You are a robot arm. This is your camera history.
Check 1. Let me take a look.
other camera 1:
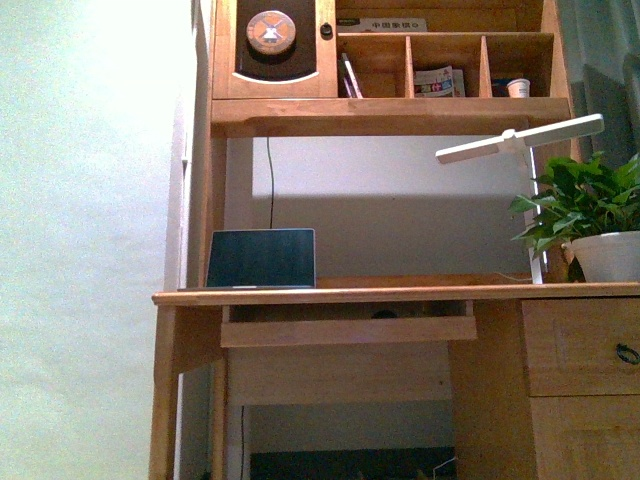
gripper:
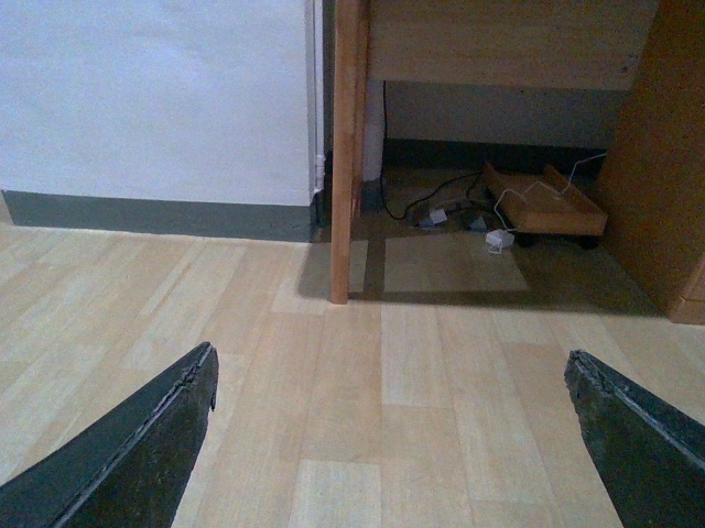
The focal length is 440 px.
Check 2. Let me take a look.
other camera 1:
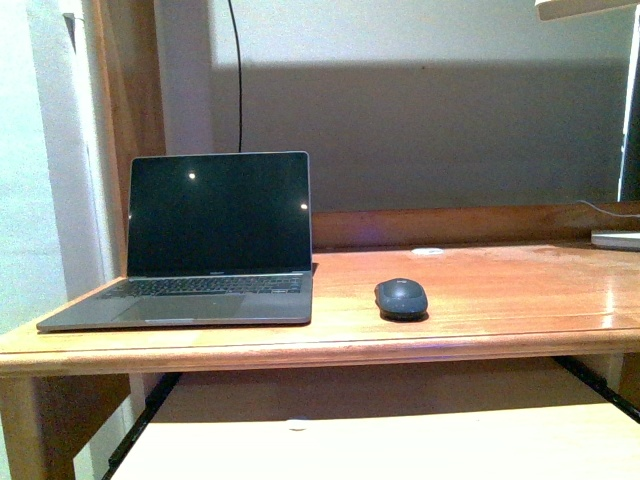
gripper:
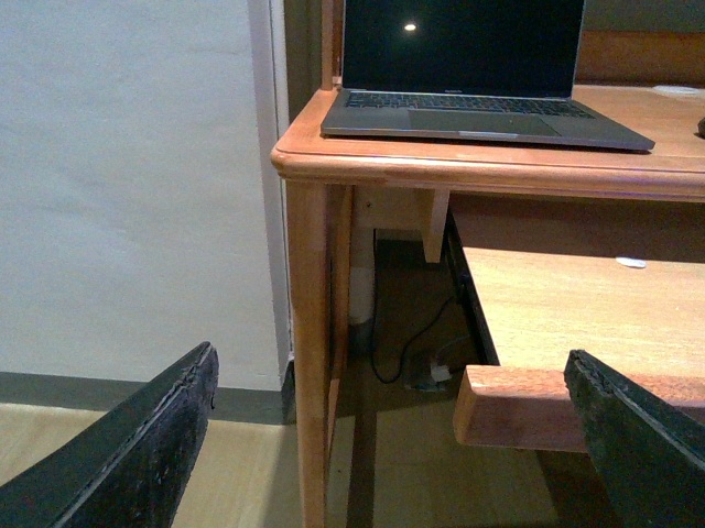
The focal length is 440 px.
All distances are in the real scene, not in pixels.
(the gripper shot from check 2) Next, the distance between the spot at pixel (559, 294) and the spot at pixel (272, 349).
63.8 cm

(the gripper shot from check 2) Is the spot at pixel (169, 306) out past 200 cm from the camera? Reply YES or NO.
NO

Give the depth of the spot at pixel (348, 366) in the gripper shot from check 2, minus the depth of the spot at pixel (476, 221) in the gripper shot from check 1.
-19.5 cm

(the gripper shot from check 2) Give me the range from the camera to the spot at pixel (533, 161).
36.6 cm

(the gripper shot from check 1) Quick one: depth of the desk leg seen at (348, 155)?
80.0 cm

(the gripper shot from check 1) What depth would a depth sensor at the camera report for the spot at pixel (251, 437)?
67.8 cm

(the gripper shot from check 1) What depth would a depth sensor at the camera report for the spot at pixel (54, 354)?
81.6 cm

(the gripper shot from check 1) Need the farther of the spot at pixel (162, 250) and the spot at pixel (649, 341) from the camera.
The spot at pixel (162, 250)

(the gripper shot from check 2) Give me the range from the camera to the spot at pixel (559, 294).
33.9 cm

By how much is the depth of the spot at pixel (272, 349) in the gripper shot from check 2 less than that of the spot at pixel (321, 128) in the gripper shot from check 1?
18.9 cm

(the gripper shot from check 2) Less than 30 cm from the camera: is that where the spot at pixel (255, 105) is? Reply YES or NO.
NO

